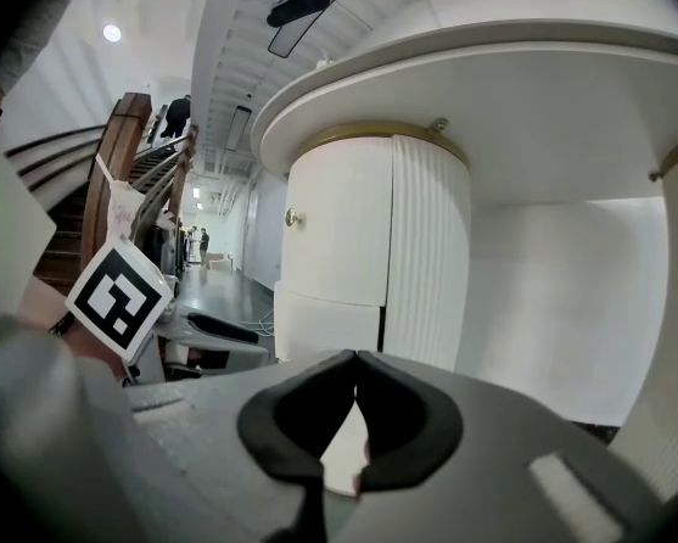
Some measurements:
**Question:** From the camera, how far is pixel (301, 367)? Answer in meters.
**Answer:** 0.087 meters

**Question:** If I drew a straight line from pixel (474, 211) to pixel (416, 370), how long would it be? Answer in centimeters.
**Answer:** 64.0 centimeters

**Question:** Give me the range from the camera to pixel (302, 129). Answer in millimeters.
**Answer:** 241 millimeters

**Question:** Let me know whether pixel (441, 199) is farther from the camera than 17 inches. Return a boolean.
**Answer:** false

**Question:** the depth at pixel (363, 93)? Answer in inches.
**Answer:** 6.3 inches

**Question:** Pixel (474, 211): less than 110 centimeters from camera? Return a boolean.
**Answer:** true

